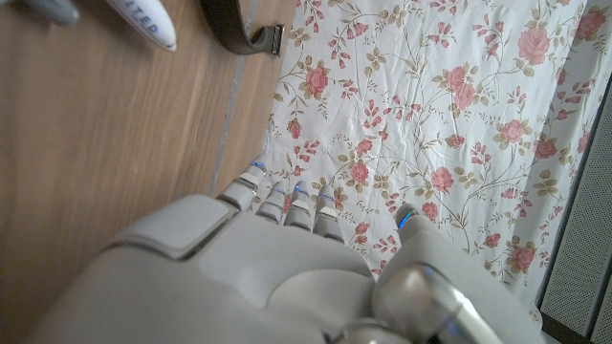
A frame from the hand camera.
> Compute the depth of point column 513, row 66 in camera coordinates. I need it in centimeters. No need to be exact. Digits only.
55
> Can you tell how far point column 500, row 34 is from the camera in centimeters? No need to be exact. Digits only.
54
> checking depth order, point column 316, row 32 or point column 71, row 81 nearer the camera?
point column 71, row 81
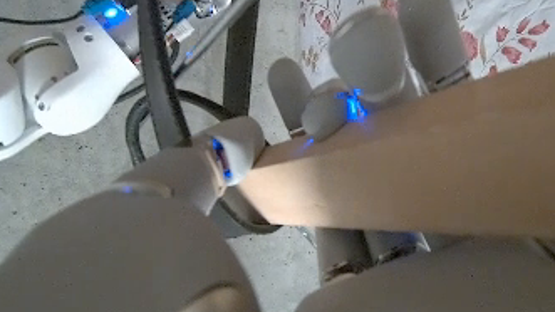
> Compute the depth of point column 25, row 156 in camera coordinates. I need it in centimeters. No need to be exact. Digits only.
72
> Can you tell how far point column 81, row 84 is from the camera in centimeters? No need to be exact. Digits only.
42
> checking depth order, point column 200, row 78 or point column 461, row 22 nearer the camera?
point column 461, row 22
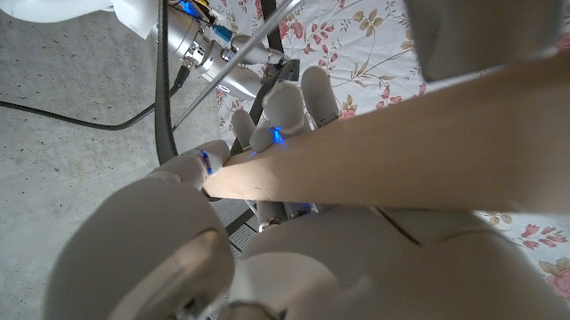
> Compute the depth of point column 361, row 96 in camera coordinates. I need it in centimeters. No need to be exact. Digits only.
54
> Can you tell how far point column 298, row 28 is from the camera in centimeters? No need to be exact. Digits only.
59
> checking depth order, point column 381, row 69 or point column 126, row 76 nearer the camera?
point column 381, row 69
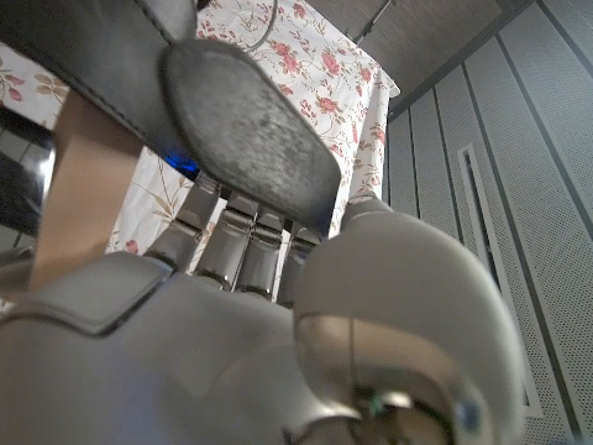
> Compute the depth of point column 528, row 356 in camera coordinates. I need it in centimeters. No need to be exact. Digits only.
97
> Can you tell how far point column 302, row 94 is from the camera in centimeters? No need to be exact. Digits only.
80
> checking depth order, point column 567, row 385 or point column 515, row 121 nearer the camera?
point column 567, row 385
